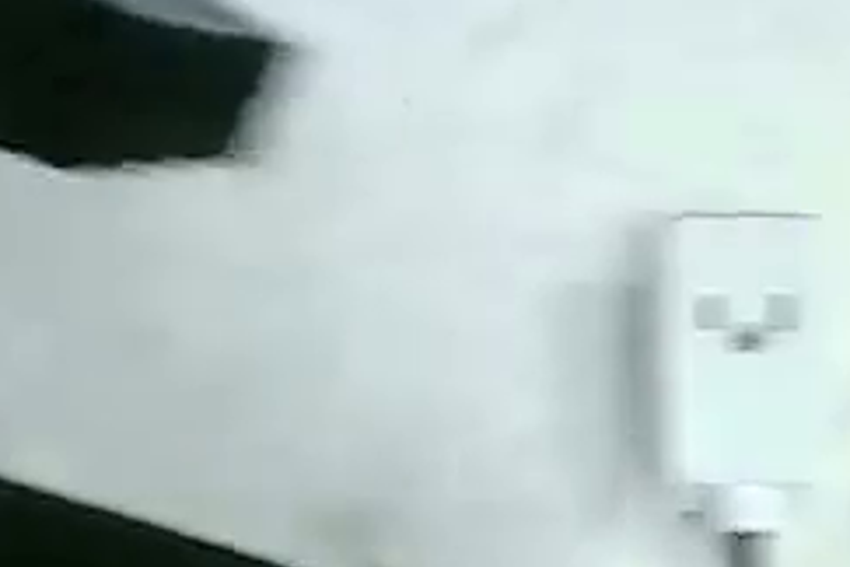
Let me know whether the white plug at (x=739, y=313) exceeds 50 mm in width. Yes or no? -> No.
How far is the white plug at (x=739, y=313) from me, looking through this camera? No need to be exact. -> It's roughly 0.28 m from the lens.
